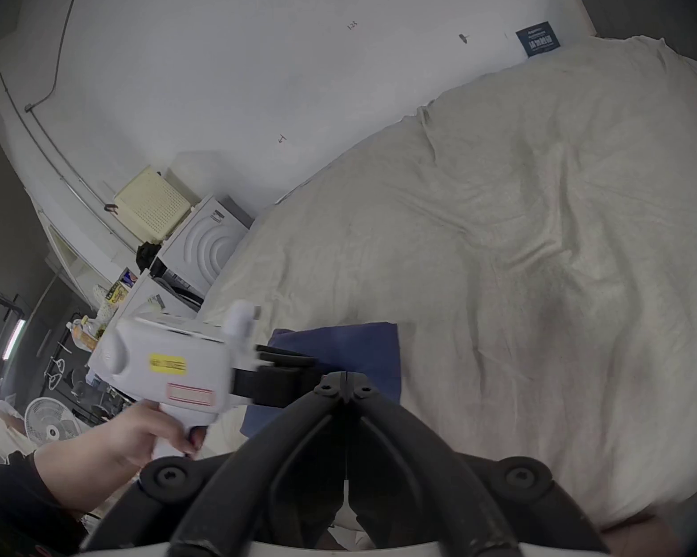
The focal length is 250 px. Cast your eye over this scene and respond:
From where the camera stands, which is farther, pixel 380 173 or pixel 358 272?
pixel 380 173

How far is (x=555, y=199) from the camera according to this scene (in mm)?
236

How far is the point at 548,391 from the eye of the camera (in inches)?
6.15

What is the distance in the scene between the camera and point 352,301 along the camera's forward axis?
39.5 centimetres

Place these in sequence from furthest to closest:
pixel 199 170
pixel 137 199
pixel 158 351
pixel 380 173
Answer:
pixel 199 170, pixel 137 199, pixel 380 173, pixel 158 351

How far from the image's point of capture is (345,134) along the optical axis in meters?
1.070

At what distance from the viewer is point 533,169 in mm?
283

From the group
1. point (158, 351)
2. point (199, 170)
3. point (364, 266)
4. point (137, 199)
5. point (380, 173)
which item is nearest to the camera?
point (158, 351)

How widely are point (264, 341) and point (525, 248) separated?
47.8 cm

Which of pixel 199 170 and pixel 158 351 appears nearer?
pixel 158 351

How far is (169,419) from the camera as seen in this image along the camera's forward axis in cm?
16.3

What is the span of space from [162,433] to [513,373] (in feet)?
1.035

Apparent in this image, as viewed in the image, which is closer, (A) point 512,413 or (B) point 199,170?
(A) point 512,413

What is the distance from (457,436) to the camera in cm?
18.8

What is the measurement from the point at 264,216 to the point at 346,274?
40.13 inches

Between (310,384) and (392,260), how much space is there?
9.22 inches

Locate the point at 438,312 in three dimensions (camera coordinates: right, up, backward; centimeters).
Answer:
(10.5, -4.1, -28.4)

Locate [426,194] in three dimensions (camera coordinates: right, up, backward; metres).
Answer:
(0.143, 0.152, -0.430)

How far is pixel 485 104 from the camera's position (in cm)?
49.7

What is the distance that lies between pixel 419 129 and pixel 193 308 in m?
1.310

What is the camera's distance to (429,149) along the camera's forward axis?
53.4cm

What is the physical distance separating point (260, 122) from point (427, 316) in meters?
1.289

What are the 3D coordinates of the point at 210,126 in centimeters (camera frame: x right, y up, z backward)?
(-79.8, 86.6, -114.0)
